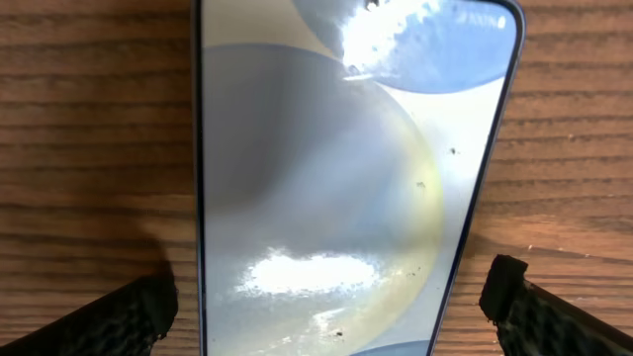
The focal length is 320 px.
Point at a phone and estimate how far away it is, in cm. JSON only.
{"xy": [352, 88], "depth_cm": 7.4}
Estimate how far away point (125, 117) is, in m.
0.079
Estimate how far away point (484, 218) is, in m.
0.102
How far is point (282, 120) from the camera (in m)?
0.075
